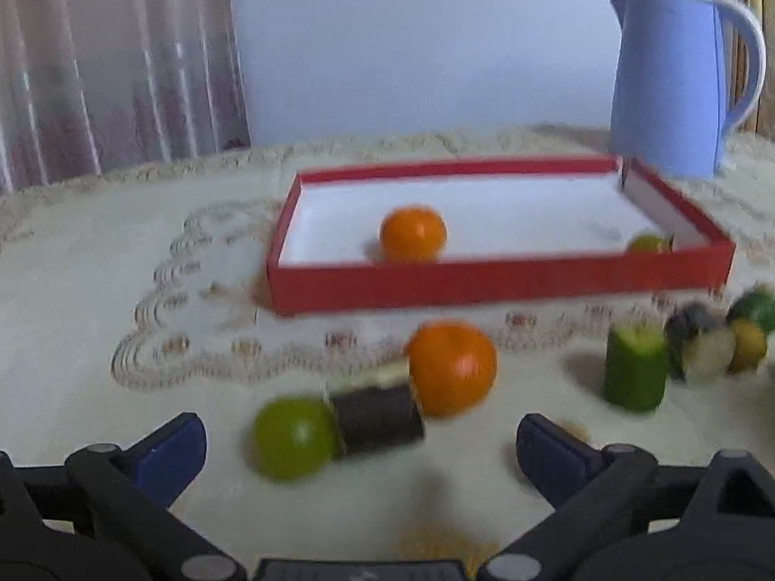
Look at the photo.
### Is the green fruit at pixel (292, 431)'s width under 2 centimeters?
No.

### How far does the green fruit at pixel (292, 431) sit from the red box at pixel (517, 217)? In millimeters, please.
Somewhere around 290 millimeters.

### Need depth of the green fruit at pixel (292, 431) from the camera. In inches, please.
It's roughly 7.3 inches from the lens.

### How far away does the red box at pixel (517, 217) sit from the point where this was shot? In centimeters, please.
Estimated at 40.6 centimeters.

